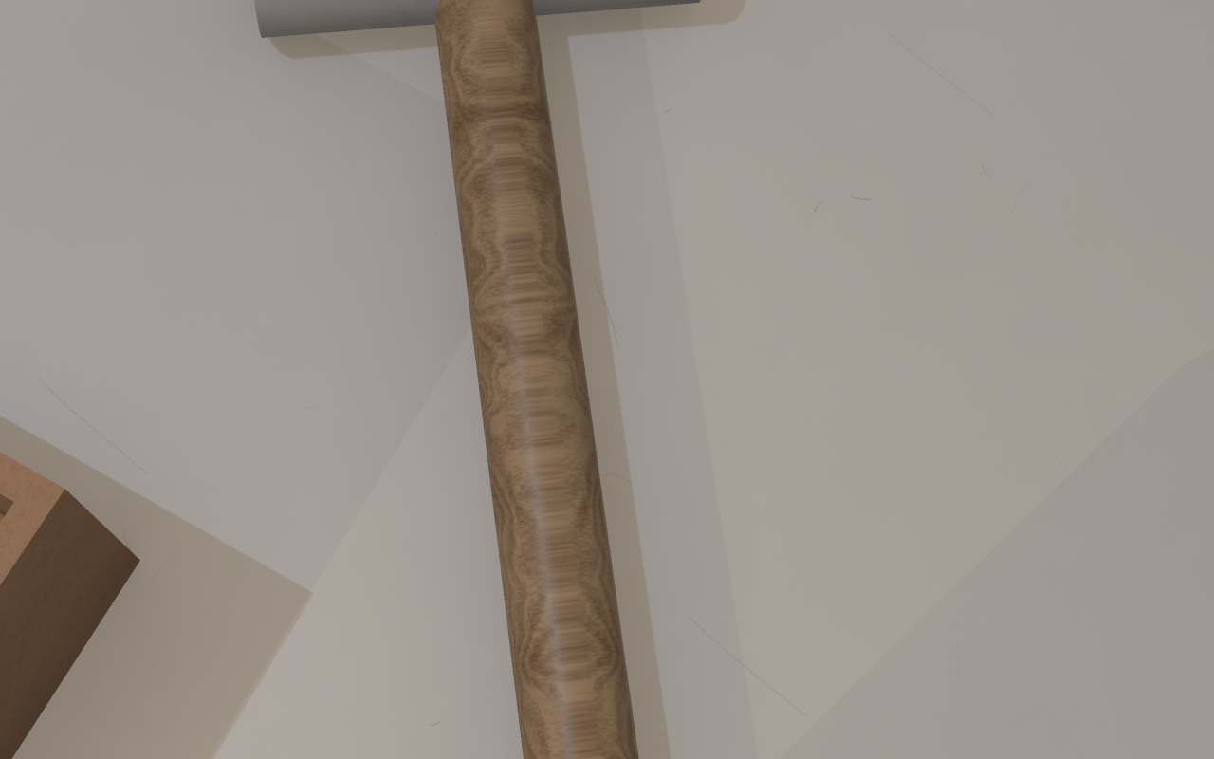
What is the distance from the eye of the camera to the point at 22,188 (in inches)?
15.65

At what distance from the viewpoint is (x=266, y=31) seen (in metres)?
0.40

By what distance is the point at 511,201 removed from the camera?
0.38 metres

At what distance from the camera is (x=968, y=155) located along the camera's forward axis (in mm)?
422

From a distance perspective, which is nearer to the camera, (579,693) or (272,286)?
(579,693)

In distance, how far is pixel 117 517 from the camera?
1.238 feet

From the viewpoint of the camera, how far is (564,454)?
0.36 meters

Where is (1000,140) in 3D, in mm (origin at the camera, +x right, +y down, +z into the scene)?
(101, -61, 424)

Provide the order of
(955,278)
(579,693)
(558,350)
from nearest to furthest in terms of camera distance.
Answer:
1. (579,693)
2. (558,350)
3. (955,278)

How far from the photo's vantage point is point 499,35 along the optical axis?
392 mm

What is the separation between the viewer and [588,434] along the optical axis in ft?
1.22

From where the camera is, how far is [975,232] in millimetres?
416

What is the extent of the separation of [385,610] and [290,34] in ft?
0.47

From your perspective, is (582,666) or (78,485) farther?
(78,485)

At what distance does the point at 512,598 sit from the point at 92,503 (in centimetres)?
10.1

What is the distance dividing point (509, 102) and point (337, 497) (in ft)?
0.33

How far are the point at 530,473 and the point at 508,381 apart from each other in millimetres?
22

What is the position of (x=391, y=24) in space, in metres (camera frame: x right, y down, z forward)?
(-0.053, -0.088, 0.407)

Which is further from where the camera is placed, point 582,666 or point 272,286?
point 272,286

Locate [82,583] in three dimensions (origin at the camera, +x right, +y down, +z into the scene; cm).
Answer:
(-10.9, 4.2, 34.2)

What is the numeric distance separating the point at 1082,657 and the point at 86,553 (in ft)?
0.74

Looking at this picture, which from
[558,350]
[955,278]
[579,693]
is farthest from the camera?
[955,278]

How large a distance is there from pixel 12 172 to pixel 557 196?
0.13 m
